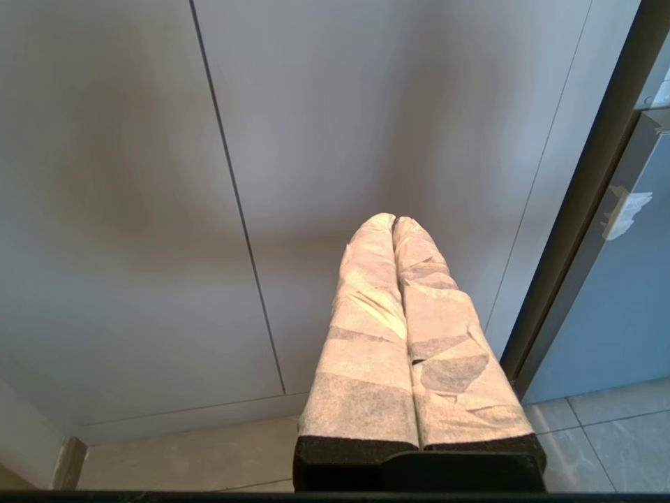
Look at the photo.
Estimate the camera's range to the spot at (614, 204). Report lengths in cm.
Approx. 68.9 cm.
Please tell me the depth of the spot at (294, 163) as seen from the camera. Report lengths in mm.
Approx. 628 mm.
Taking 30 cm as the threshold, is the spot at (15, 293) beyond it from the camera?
Yes.
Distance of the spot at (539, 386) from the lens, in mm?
Approx. 1079 mm.
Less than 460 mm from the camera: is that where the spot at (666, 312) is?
No.
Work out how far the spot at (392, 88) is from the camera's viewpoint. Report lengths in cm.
Approx. 57.1 cm.
